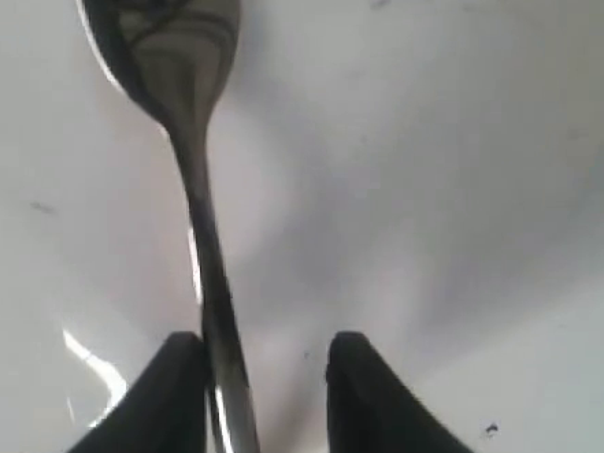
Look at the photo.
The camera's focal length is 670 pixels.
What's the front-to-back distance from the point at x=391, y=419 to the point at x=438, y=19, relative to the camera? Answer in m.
My estimate is 0.023 metres.
